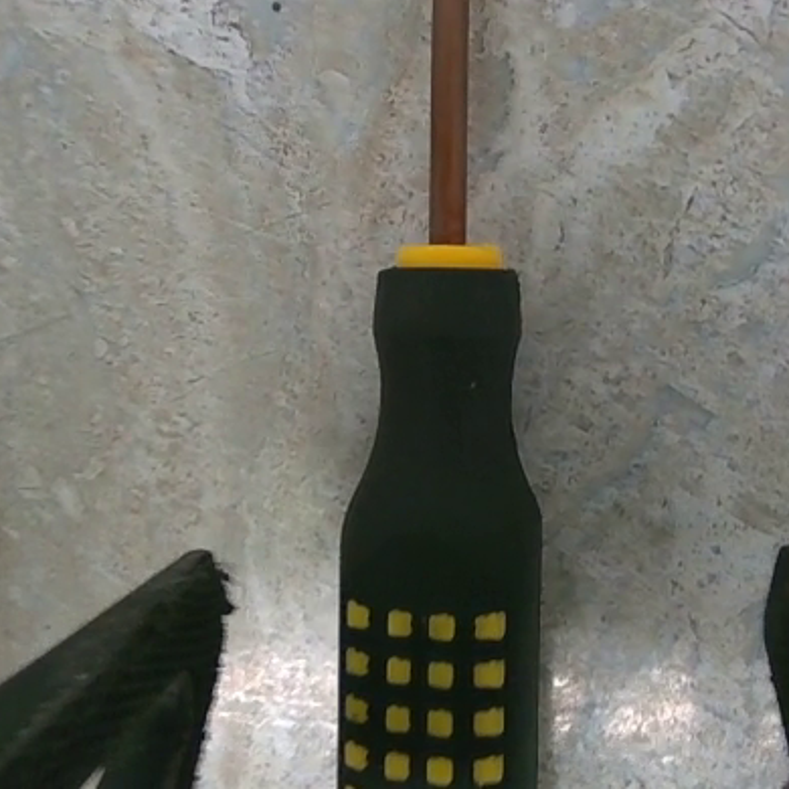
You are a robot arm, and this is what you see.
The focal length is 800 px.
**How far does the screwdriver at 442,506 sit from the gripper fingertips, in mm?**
Around 13 mm, I'd say.

